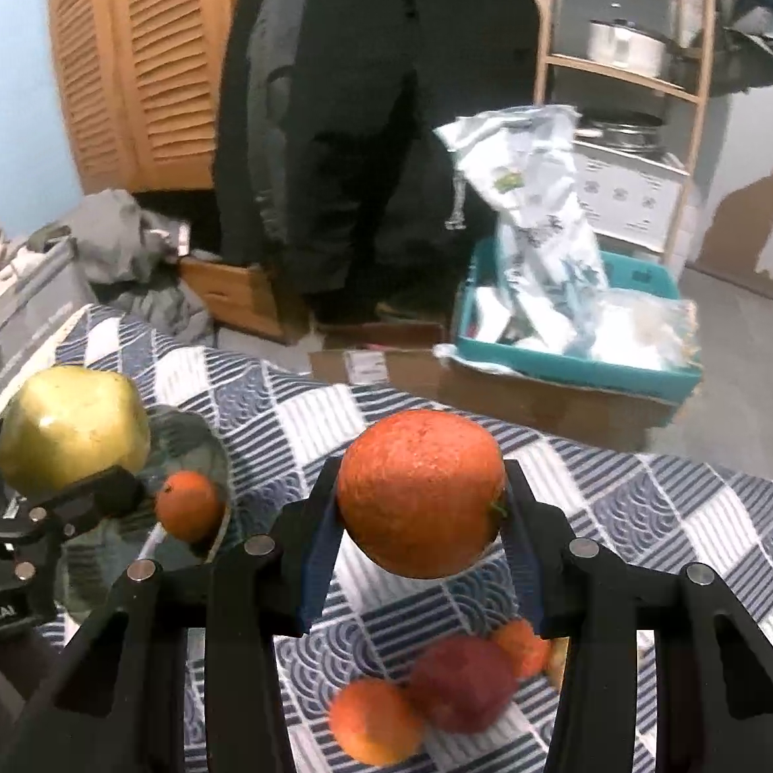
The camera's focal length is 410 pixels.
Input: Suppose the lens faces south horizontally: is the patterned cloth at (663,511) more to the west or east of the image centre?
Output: west
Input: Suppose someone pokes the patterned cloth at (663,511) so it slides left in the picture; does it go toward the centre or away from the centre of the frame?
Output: toward the centre
